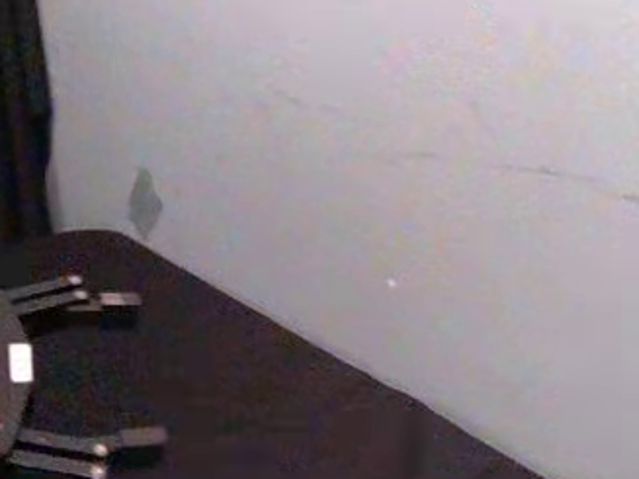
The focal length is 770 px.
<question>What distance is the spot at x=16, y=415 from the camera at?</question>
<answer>roughly 11.0 inches</answer>
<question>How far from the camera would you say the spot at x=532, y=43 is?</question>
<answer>roughly 16.6 inches</answer>
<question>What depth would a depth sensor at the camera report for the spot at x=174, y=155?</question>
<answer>roughly 27.8 inches</answer>
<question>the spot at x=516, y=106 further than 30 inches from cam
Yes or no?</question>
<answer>no</answer>
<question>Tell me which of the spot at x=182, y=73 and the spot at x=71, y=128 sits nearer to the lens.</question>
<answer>the spot at x=182, y=73</answer>
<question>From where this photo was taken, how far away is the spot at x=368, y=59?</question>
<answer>roughly 20.0 inches</answer>
